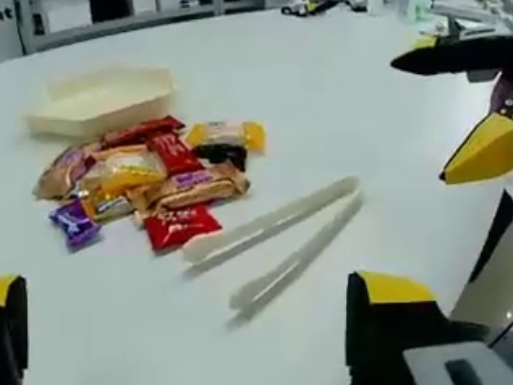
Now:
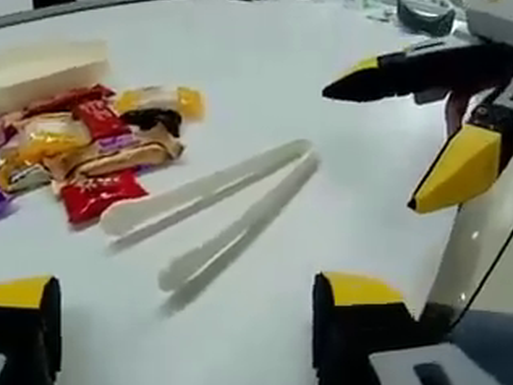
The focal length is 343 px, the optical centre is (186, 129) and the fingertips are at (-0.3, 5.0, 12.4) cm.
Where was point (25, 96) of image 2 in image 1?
[100, 127]
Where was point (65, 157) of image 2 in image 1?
[146, 190]
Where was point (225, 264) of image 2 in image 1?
[284, 287]
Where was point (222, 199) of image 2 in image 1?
[283, 230]
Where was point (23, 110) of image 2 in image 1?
[100, 142]
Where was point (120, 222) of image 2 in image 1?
[197, 251]
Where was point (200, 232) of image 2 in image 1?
[263, 261]
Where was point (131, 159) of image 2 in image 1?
[205, 193]
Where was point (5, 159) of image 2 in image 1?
[89, 190]
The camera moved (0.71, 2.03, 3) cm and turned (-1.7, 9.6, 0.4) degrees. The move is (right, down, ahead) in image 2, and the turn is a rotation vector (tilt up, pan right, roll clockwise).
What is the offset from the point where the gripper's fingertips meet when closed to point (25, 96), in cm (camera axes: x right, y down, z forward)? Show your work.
Match in image 1: (100, 127)
Lens distortion: too large to triangulate
Depth ≈ 29.2 cm
Right of the camera ≈ -15.0 cm
Down from the camera ≈ -3.1 cm
Offset = (right, down, depth) − fingertips = (-15.0, -3.1, 29.2) − (-0.3, 5.0, 12.4) = (-14.7, -8.1, 16.8) cm
Between the fingers? no
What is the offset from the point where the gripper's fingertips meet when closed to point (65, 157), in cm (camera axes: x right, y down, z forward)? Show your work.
Match in image 1: (146, 190)
Lens distortion: small
Corrected for the turn = (146, 190) rotated by (1.7, -9.6, -0.4) degrees = (87, 182)
Parallax in y = 182 − 157 = 25 px
Pixels from centre = 182 − 129 = 53 px
Depth = (focal length × move down − pixels from centre × move ahead) / parallax = (343 × 2.03 − 53 × 3) / 25 = (696.29 − 159) / 25 = 537.29 / 25 = 21.5 cm
Right of the camera ≈ -8.0 cm
Down from the camera ≈ 1.9 cm
Offset = (right, down, depth) − fingertips = (-8.0, 1.9, 21.5) − (-0.3, 5.0, 12.4) = (-7.7, -3.1, 9.1) cm
Between the fingers? no
